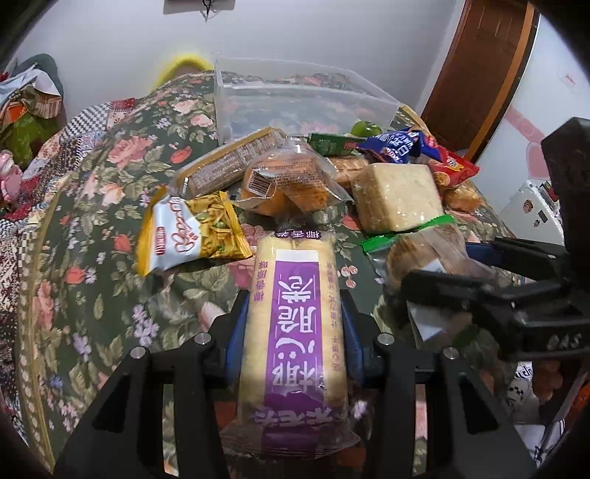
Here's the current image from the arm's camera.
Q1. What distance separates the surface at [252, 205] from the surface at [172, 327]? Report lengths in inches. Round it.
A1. 4

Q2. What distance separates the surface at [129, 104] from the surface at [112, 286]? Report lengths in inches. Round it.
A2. 33

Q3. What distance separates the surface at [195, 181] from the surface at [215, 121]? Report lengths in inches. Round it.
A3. 6

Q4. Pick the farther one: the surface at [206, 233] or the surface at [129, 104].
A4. surface at [129, 104]

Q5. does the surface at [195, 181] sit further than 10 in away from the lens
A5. No

